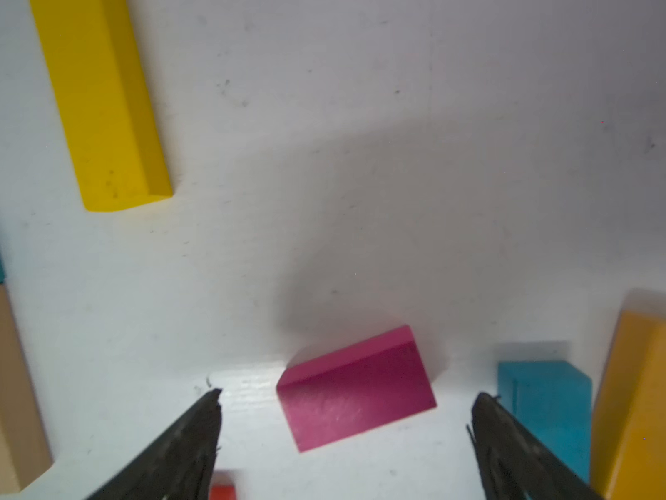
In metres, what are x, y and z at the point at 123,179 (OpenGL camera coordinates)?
(-0.082, 0.026, -0.111)

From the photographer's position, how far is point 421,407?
0.361ft

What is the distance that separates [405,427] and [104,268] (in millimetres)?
152

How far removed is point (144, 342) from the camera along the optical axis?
0.132 meters

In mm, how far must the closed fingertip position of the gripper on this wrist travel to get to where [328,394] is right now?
21

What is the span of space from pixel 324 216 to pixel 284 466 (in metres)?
0.113

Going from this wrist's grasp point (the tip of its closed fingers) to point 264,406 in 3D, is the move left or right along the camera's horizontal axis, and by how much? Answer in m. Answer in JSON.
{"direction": "left", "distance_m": 0.039}

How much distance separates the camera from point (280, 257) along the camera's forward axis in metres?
0.123

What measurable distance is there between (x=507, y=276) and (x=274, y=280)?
9.9 centimetres

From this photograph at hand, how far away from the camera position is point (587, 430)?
108 millimetres

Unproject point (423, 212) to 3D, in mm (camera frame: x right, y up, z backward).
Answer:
(38, 15, -116)

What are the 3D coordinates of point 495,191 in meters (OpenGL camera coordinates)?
(0.066, 0.022, -0.112)

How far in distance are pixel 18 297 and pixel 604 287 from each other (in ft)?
0.849

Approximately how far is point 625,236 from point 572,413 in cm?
6.9

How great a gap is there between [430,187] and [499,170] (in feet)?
0.091

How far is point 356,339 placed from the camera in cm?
12.5

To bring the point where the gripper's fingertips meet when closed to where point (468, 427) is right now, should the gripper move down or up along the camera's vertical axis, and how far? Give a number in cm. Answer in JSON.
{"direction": "down", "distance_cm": 2.4}

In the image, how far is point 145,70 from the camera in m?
0.120

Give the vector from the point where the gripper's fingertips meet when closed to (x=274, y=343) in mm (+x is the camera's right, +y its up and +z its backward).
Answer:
(-34, 11, -34)

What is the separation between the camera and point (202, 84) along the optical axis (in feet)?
0.385

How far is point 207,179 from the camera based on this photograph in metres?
0.121

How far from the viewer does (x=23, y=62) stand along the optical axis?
4.87 inches
